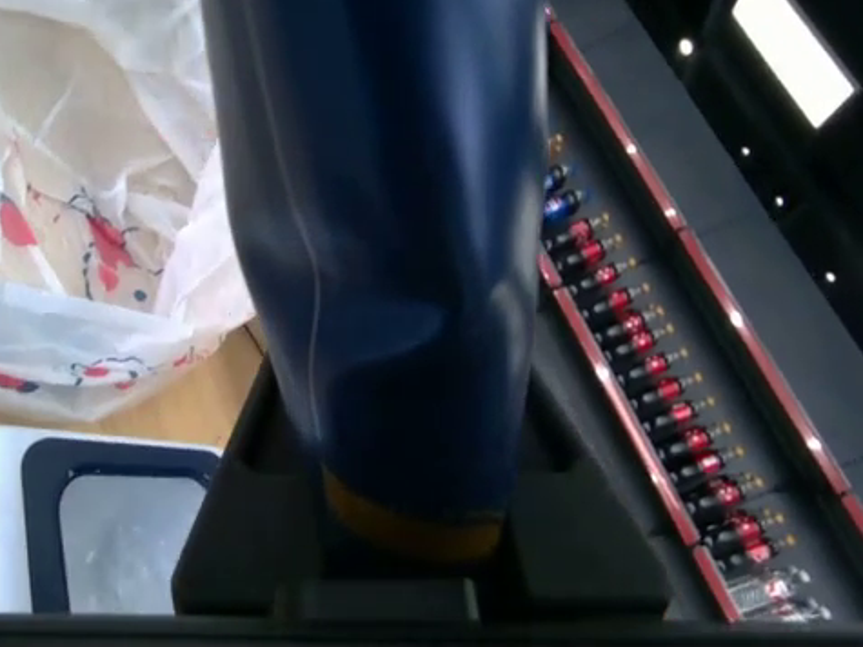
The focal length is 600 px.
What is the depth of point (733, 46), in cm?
306.9
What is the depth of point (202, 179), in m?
0.40
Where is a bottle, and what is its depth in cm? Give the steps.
Position in the image: (769, 589)
Opposite edges: (732, 600), (810, 574)
Apparent size = sqrt((810 - 732)^2 + (600 - 574)^2) = 82 px
Real size: about 23.4 cm
Depth = focal length * real size / apparent size = 600 * 23.4 / 82 = 171.2 cm
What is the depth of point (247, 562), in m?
0.07
